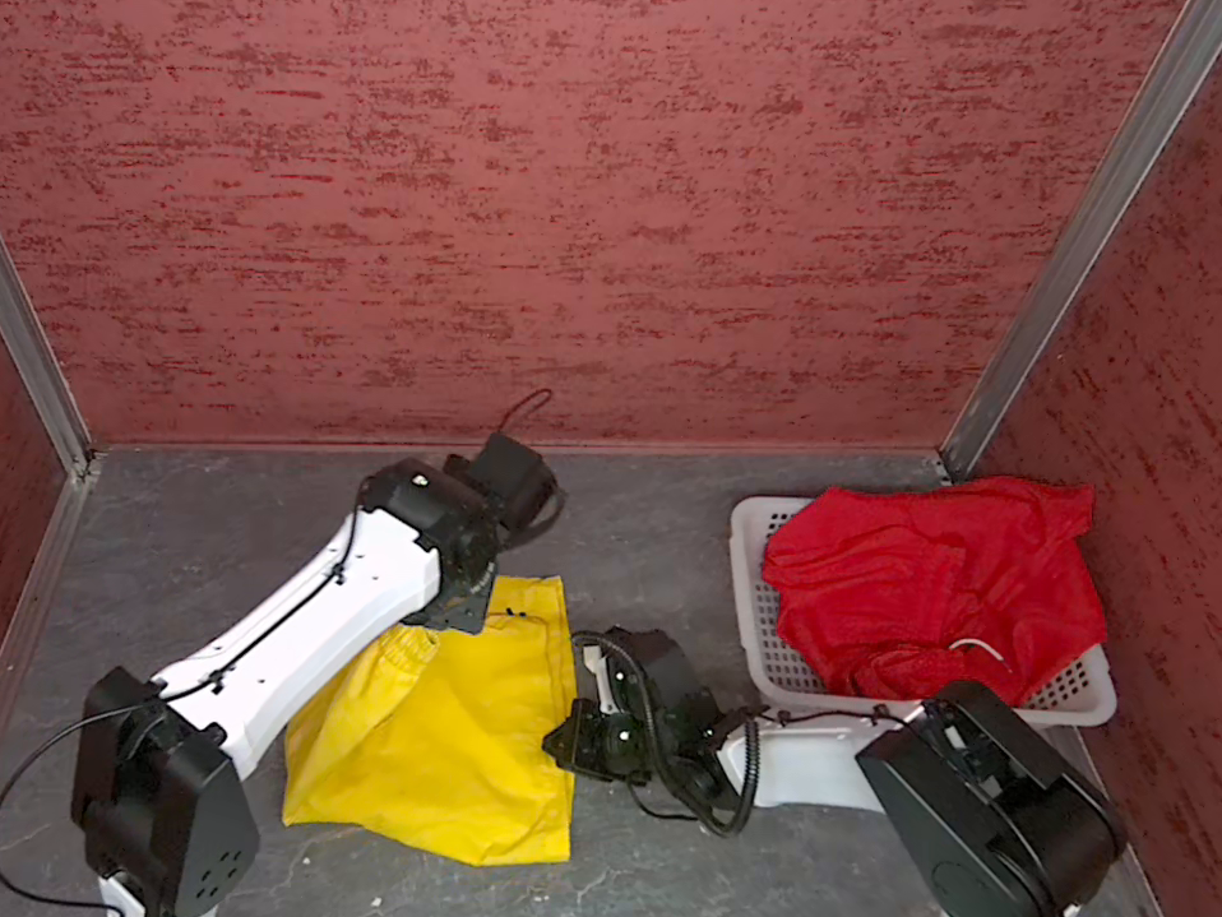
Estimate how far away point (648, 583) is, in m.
1.114
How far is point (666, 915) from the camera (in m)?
0.860
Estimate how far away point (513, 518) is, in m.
0.682
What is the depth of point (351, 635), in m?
0.554
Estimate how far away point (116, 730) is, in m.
0.487
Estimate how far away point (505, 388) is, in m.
1.194
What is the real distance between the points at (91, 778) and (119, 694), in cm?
5.6
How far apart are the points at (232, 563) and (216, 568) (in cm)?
2.0
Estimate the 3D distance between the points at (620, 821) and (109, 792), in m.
0.559
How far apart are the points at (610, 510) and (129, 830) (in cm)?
78.8
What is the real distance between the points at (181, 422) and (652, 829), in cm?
79.5
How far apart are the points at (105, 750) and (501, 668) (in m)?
0.564
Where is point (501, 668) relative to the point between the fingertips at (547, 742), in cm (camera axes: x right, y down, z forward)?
-4.7, -7.1, 4.4
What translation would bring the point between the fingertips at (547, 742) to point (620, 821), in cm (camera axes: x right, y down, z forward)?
6.9, 6.8, -4.7
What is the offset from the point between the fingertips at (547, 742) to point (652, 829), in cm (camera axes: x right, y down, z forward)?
10.0, 7.5, -5.0
